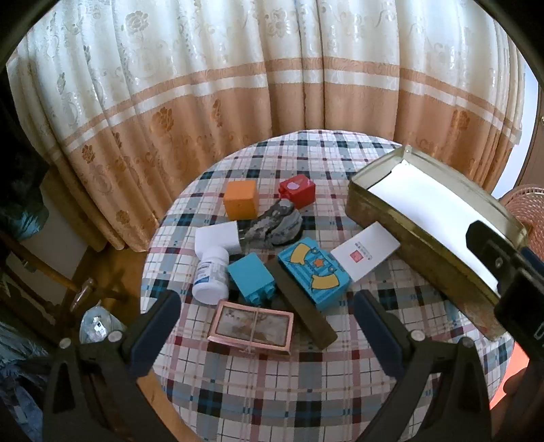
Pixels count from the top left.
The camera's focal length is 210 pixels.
Now find how far the red cube near (298, 189) is from the checked tabletop near (272, 384). Use millimetres. Leave out the unit. -> 222
What is the true 3D distance from the dark bar near (306, 313) to the white card box near (366, 256), in millimetres? Leave out the unit. -> 83
Depth reading at the white bottle near (211, 275), in millimetres? Leave out the unit. -> 186
Identify whichever of the larger blue brick near (315, 274) and the grey stone near (272, 224) lies farther from the camera. -> grey stone
Which object lies further away from the lens, the checked tabletop near (272, 384) or the small blue brick near (252, 279)? -> small blue brick
Identify whichever of the red cube near (298, 189) and the white card box near (366, 256) lies farther from the camera. -> red cube
Estimate depth: the surface at (290, 347). Use millimetres. Leave out the unit. -> 154
Of the orange cube near (240, 200) and the dark bar near (306, 313), which sits deeper in the scene? -> orange cube
